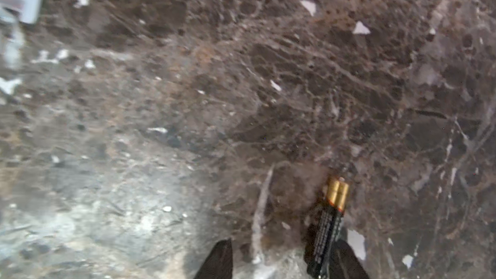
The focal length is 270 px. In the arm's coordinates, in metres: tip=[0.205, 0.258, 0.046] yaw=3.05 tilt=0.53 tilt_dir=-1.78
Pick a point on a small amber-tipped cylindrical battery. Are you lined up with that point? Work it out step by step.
Small amber-tipped cylindrical battery: pixel (329, 226)
Going straight down, the gripper lands at: (271, 216)
Offset right in the picture ≈ 0.027 m
Offset up in the picture ≈ -0.004 m
Picture right, in the arm's axes = (cos(yaw), sin(yaw)) = (cos(3.05), sin(3.05)) = (-0.996, 0.091)
Picture up, in the arm's axes = (-sin(yaw), cos(yaw)) = (-0.091, -0.996)
Move = offset right · picture right + offset up · picture up = 0.027 · (-0.996, 0.091) + (-0.004) · (-0.091, -0.996) = (-0.027, 0.006) m
Goal = tip + move = (0.205, 0.258) + (-0.027, 0.006) = (0.178, 0.264) m
Length of the move = √((-0.027)² + 0.006²) = 0.028 m
Lined up (within 0.02 m)? 0.028 ≥ 0.02, so no
